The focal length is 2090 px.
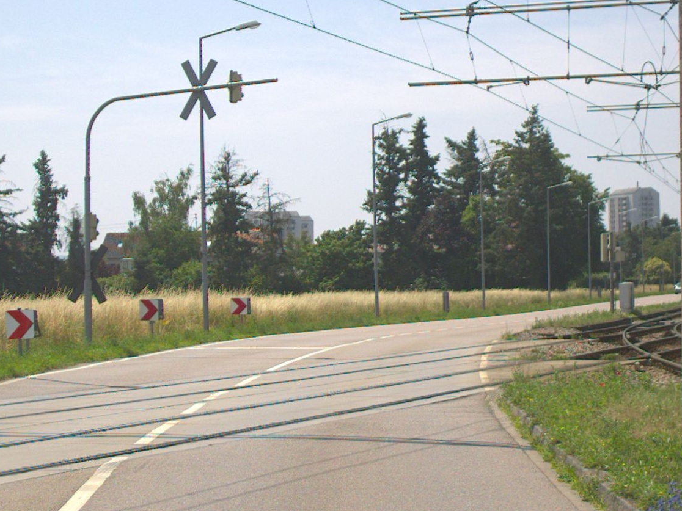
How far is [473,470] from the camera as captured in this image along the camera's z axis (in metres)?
15.6

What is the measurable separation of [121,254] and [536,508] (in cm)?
3086

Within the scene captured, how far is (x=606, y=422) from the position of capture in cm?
1787

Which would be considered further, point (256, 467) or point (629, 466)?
point (256, 467)

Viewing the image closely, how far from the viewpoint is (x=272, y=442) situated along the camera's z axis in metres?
17.8

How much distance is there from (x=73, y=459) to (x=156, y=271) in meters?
33.6

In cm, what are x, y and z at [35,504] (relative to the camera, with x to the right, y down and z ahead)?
(-192, 156, 1310)

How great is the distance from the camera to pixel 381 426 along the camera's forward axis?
64.6 feet

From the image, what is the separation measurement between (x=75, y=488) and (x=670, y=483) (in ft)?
13.2

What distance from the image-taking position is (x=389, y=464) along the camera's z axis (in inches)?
630

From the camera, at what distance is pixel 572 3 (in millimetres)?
45355

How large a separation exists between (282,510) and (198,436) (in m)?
5.84

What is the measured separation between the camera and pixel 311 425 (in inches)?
787

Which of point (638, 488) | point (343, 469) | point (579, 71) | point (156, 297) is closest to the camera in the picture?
point (638, 488)

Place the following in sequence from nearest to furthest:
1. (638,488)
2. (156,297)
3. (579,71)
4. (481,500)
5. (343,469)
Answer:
(638,488) < (481,500) < (343,469) < (579,71) < (156,297)

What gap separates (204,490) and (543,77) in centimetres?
3205

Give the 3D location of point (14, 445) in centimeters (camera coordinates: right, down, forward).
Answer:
(-283, 164, 1804)

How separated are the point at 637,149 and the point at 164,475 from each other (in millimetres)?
57020

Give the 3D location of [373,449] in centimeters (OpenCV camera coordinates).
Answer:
(27, 158, 1717)

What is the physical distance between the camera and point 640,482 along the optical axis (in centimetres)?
1268

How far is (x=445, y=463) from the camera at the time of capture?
16.2 meters

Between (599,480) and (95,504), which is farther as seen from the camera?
(599,480)

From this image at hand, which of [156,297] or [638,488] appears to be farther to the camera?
[156,297]
